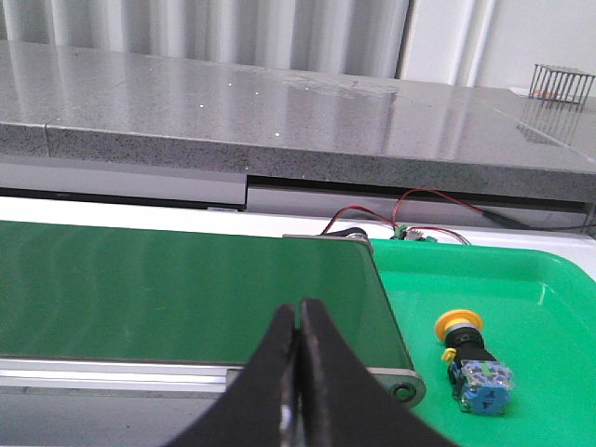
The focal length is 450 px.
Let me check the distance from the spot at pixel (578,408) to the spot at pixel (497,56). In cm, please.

80.7

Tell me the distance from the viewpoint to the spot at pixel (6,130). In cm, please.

48.3

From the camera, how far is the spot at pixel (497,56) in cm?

94.8

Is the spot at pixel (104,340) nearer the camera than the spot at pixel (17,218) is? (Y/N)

Y

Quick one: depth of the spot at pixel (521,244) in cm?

52.9

